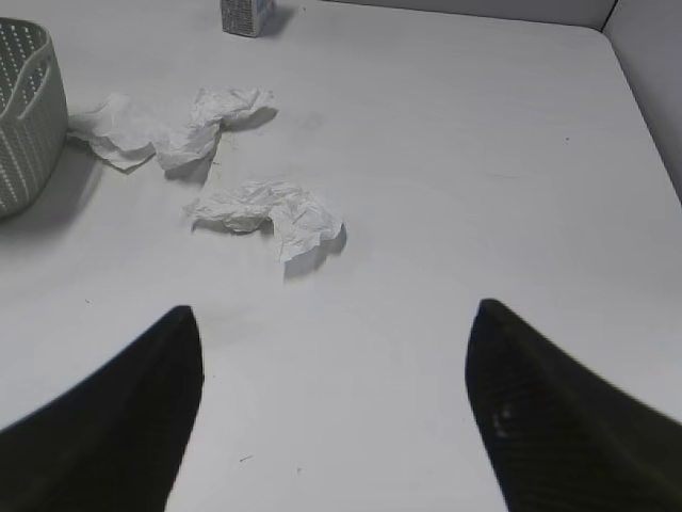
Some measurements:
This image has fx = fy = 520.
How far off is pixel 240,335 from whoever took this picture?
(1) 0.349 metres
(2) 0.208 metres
(1) 0.349 metres
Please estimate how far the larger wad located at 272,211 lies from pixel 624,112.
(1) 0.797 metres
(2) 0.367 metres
(2) 0.367 metres
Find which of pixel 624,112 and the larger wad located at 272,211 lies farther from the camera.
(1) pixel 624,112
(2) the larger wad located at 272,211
(1) pixel 624,112
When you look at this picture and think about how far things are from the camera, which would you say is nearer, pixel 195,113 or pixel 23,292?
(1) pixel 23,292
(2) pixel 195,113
(1) pixel 23,292
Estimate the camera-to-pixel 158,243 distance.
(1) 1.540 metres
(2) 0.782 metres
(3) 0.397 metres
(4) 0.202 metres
(3) 0.397 metres
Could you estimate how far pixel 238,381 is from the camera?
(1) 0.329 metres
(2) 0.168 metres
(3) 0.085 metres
(1) 0.329 metres
